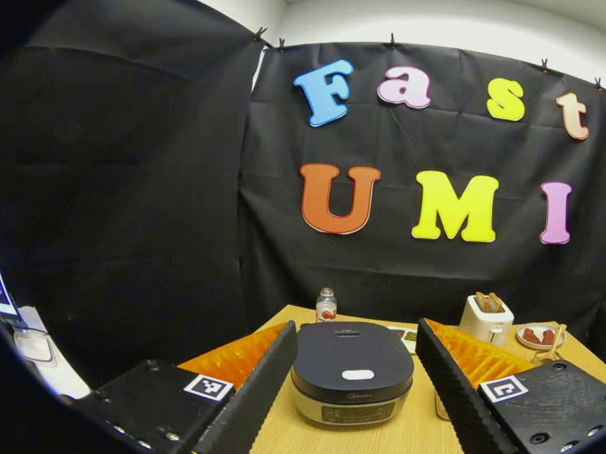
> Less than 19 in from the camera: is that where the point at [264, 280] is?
No.
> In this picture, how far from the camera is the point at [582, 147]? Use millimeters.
540 mm.
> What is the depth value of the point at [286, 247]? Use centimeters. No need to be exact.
105 cm.
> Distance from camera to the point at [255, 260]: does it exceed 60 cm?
Yes.
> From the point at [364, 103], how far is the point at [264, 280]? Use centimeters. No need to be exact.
94 cm.
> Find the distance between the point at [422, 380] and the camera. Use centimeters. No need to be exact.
48 cm.
